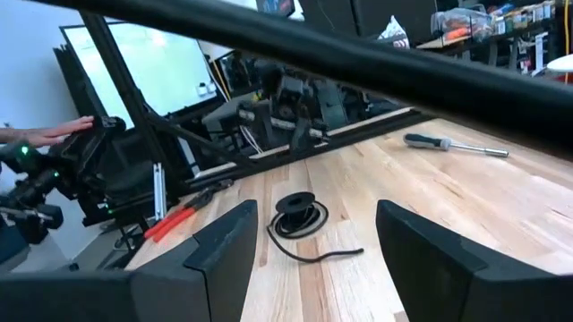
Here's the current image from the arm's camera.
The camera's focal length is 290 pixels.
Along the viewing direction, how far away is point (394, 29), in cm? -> 301.6 cm.
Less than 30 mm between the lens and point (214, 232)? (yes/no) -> No.
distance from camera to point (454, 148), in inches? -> 21.6 in.
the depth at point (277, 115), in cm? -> 56.9 cm.
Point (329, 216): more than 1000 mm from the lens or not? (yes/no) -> No.
